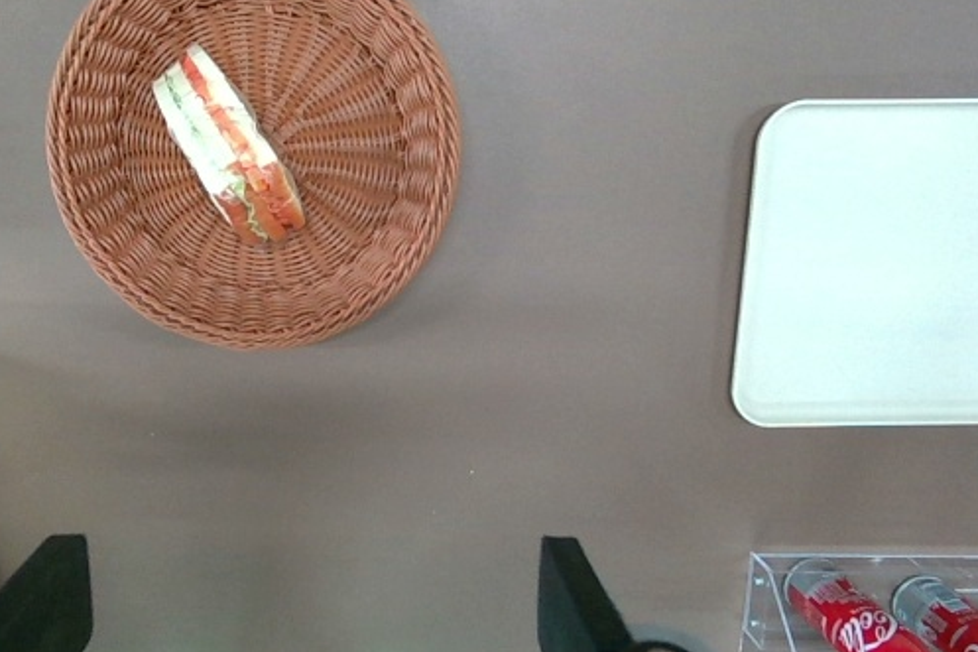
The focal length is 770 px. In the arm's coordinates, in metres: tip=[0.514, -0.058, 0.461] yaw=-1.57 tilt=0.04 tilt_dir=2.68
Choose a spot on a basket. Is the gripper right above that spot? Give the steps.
Basket: pixel (372, 245)
Where the gripper would land: (367, 258)
Offset right in the picture ≈ 0.004 m
Offset up in the picture ≈ 0.010 m
Picture right, in the arm's axes = (cos(yaw), sin(yaw)) = (cos(-1.57), sin(-1.57)) = (0.001, -1.000)
Picture up, in the arm's axes = (-sin(yaw), cos(yaw)) = (1.000, 0.001)
Move = offset right × picture right + offset up × picture up = 0.004 × (0.001, -1.000) + 0.010 × (1.000, 0.001) = (0.010, -0.004) m
New position = tip + move = (0.514, -0.058) + (0.010, -0.004) = (0.524, -0.062) m
Length of the move = √(0.010² + (-0.004)²) = 0.011 m
Lined up (within 0.02 m)? 0.011 < 0.02, so yes
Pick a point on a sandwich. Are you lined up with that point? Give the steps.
Sandwich: pixel (227, 140)
Where the gripper would land: (367, 258)
Offset right in the picture ≈ -0.086 m
Offset up in the picture ≈ 0.090 m
Picture right, in the arm's axes = (cos(yaw), sin(yaw)) = (cos(-1.57), sin(-1.57)) = (0.001, -1.000)
Picture up, in the arm's axes = (-sin(yaw), cos(yaw)) = (1.000, 0.001)
Move = offset right × picture right + offset up × picture up = -0.086 × (0.001, -1.000) + 0.090 × (1.000, 0.001) = (0.090, 0.086) m
New position = tip + move = (0.514, -0.058) + (0.090, 0.086) = (0.604, 0.028) m
Length of the move = √(0.090² + 0.086²) = 0.124 m
Lined up (within 0.02 m)? 0.124 ≥ 0.02, so no
